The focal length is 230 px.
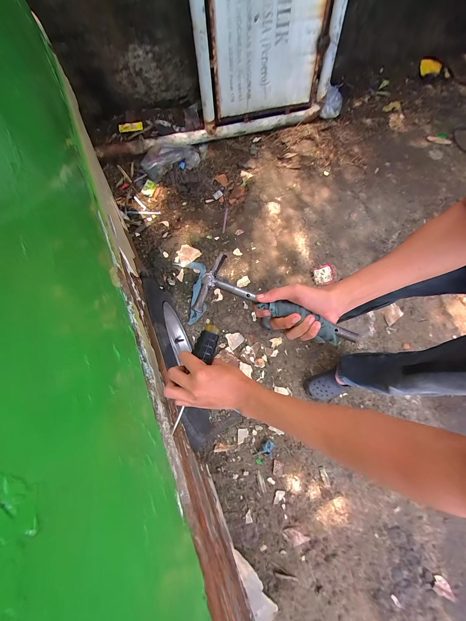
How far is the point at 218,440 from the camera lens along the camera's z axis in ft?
3.044

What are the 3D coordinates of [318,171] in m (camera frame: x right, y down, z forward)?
(0.446, -0.728, 1.227)

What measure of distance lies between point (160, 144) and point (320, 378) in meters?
1.319

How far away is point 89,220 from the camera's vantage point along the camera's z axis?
1.179m

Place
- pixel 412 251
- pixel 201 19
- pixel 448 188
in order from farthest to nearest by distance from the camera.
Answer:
pixel 448 188
pixel 201 19
pixel 412 251

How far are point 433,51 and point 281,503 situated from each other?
250.3cm

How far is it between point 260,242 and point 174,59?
3.032 feet

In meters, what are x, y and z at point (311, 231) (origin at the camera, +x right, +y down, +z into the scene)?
(0.384, -0.385, 1.146)

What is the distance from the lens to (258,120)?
1.211 meters

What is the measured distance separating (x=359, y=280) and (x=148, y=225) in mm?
1089

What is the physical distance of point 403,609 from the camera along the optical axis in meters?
0.770

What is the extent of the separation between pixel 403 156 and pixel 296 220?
73.1 cm

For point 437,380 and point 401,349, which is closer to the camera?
point 437,380

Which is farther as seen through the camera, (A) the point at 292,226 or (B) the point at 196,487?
(A) the point at 292,226

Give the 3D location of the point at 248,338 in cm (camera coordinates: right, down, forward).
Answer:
(6.7, 12.3, 101.5)

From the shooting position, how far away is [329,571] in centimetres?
80.1

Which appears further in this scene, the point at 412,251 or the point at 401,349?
the point at 401,349

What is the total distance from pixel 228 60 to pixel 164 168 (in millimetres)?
518

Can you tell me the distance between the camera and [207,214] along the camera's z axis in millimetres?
1182

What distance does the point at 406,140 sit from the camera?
1294 millimetres

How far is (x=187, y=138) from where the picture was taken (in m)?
1.187

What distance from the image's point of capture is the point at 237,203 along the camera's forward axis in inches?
46.71

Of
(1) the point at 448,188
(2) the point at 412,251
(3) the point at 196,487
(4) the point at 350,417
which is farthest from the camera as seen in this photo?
(1) the point at 448,188
